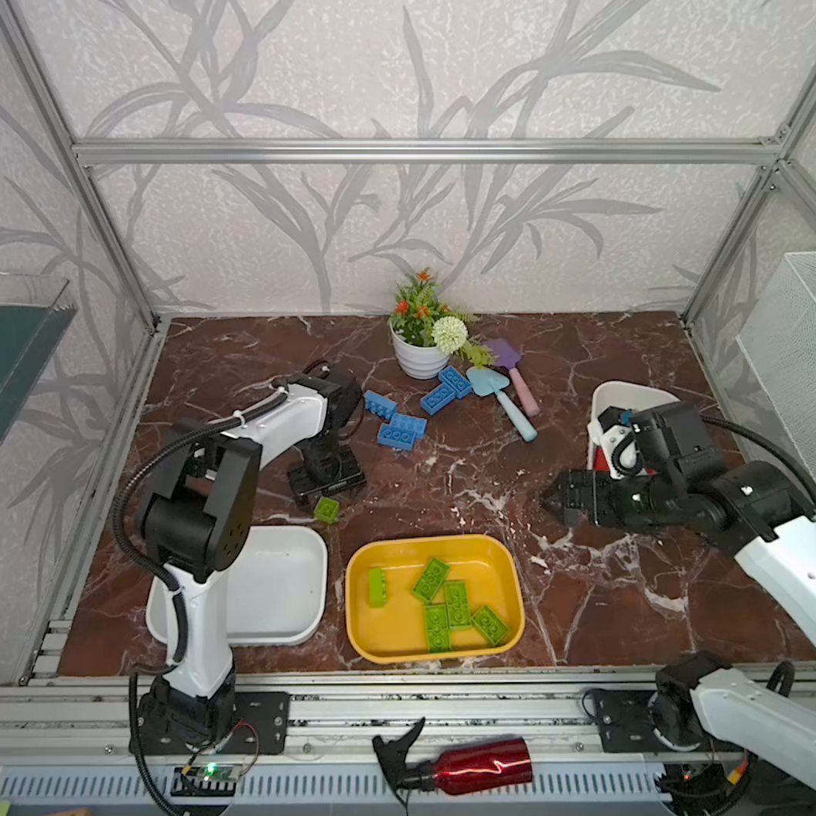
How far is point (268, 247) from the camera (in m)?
1.14
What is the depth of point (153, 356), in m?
1.19
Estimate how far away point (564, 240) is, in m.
1.14
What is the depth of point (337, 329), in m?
1.22
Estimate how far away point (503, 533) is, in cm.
92.6
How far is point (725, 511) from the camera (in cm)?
50.4
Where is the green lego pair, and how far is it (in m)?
(486, 620), 0.815 m
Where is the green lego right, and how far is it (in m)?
(428, 583), 0.851 m
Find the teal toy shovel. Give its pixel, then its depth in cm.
(484, 382), 109.7 cm
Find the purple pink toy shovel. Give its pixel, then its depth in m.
(505, 354), 1.162 m
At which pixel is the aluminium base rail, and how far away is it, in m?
(334, 719), 0.765 m
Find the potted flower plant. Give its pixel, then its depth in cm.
(428, 333), 101.3 cm
